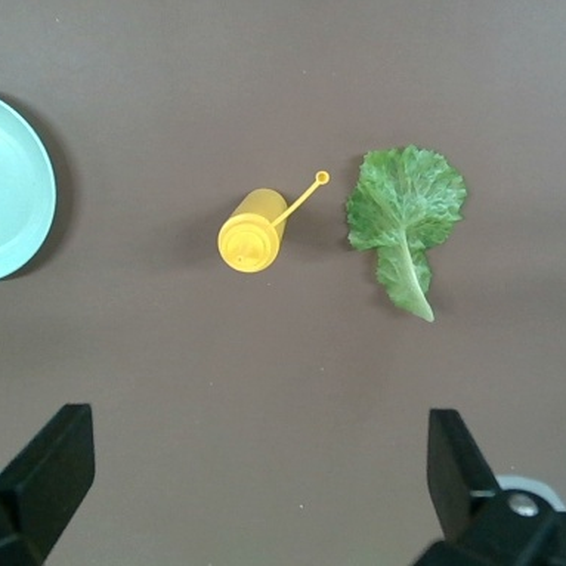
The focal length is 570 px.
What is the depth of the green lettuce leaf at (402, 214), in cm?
56.2
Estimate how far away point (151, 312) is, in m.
0.605
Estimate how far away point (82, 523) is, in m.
0.655
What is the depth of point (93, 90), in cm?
56.3
